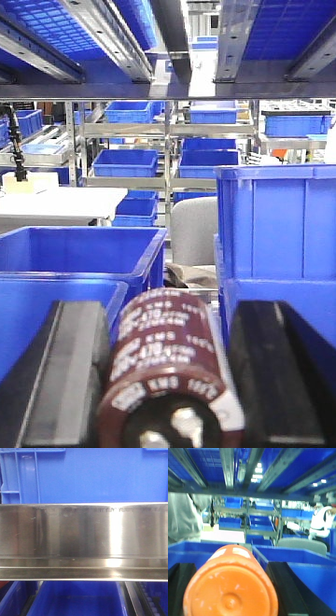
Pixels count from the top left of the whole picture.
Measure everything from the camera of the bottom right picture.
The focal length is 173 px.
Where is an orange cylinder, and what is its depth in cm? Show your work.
Pixel: (230, 591)
Edges: (190, 580), (270, 580)
Size in pixels = 270 - 190 = 80 px
Physical size ~ 4.3 cm
Distance = focal length * physical size / size in pixels = 173 * 4.3 / 80 = 9.3 cm
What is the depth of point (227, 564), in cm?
9.1
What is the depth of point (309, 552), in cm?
98.3
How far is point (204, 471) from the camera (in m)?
0.769
